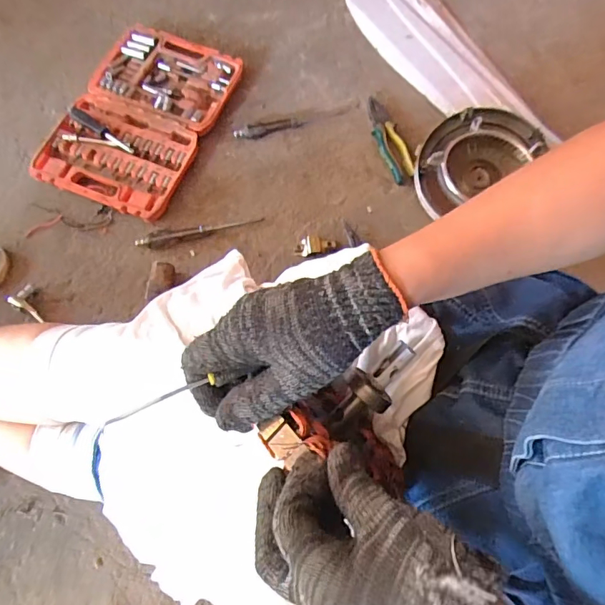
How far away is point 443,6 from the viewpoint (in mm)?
1018

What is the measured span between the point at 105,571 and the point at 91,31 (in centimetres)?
92.7

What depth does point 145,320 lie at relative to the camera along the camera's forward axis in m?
0.458

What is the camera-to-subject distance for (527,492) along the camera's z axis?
0.844ft

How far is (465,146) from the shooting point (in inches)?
32.92

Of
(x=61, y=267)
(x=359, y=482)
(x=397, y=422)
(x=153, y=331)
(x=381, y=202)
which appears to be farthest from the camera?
(x=381, y=202)

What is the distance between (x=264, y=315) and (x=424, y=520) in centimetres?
14.3

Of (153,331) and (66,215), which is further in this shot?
(66,215)

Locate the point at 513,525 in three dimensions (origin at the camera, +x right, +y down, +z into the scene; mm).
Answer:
(131, 138, 296)

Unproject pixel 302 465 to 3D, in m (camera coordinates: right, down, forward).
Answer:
(0.000, 0.100, 0.293)

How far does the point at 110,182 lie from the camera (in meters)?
0.809

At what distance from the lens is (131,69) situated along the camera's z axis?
87.3 cm

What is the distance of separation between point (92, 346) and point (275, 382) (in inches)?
10.32

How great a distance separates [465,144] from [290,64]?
0.377m

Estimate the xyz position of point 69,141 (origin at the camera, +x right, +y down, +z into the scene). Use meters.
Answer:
(-0.397, -0.274, 0.815)

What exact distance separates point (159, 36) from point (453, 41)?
1.916 ft

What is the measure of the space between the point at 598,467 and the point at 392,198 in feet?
2.348

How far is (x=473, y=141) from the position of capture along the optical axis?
2.718ft

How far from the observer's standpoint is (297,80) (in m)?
0.926

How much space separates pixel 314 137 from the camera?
2.906ft

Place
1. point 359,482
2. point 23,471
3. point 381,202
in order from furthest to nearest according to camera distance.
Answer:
1. point 381,202
2. point 23,471
3. point 359,482

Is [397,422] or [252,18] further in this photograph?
[252,18]

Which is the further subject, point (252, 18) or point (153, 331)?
point (252, 18)
